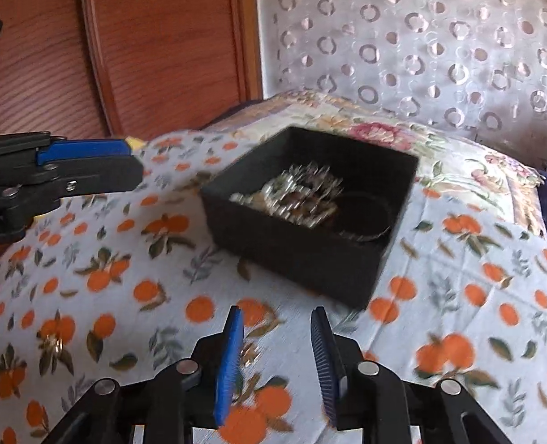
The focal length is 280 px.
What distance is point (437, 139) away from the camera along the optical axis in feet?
3.253

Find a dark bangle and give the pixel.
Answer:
(368, 218)

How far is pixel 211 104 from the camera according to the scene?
44.87 inches

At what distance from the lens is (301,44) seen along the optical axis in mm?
1827

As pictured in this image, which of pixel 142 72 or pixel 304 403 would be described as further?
pixel 142 72

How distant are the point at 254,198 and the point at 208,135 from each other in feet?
0.813

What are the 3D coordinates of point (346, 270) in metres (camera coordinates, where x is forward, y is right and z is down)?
(0.146, 0.040, 0.026)

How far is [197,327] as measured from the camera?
0.163 m

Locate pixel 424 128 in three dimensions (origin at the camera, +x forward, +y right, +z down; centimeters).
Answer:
(107.2, 67.9, -44.2)

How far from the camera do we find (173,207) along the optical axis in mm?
265

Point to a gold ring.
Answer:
[54,343]

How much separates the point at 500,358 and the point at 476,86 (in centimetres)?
197.5

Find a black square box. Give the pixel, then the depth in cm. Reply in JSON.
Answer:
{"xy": [291, 250], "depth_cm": 16.3}

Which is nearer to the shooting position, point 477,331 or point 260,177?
point 477,331

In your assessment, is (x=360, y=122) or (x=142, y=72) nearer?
(x=142, y=72)

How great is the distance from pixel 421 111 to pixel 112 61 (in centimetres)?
187.7

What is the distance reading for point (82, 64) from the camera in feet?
1.974

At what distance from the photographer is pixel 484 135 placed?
146.0cm

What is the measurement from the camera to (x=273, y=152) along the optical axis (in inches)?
9.63

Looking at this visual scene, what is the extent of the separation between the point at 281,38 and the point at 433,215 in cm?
219.3
